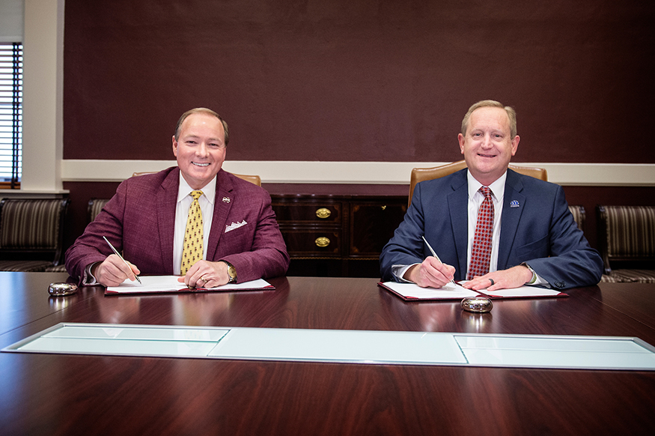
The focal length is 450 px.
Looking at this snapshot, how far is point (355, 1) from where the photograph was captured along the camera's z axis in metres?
3.98

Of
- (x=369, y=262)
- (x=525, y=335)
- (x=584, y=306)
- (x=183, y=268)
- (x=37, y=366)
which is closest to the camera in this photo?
(x=37, y=366)

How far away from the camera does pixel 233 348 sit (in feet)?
2.63

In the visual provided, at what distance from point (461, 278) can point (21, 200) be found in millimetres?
3788

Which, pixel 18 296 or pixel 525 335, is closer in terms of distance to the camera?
pixel 525 335

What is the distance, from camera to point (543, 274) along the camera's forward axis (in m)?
1.50

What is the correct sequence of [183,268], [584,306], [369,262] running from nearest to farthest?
[584,306] < [183,268] < [369,262]

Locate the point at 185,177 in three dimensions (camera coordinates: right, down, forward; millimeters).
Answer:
(-649, -183, 2039)

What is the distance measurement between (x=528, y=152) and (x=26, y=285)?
387 centimetres

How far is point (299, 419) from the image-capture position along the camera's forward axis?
0.55 meters

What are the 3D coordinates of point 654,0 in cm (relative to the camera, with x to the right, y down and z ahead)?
(285, -190, 390)

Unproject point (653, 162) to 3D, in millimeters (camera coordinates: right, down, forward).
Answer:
(2907, -498, 3990)

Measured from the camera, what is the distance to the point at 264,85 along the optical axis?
4.06 metres

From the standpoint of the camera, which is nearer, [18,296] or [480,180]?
[18,296]

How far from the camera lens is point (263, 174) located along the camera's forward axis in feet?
13.3

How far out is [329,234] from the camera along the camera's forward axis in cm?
342

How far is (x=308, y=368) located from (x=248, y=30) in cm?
390

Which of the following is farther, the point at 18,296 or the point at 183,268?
the point at 183,268

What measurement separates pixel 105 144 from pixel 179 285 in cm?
328

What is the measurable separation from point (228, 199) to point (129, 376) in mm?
1336

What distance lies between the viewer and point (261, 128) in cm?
407

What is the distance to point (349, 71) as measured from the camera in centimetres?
402

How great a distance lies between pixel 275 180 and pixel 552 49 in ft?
8.92
